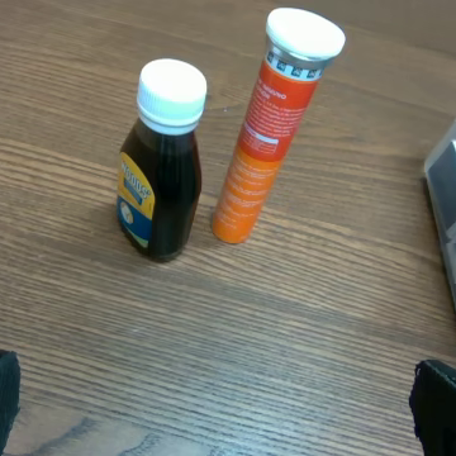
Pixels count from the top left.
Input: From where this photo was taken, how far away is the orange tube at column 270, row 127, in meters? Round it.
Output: 0.20 meters
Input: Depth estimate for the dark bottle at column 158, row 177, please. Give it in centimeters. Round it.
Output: 20 centimeters
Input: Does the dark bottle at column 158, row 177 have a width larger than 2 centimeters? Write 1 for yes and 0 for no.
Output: 1
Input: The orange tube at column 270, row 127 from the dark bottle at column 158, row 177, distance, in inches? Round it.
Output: 2 inches
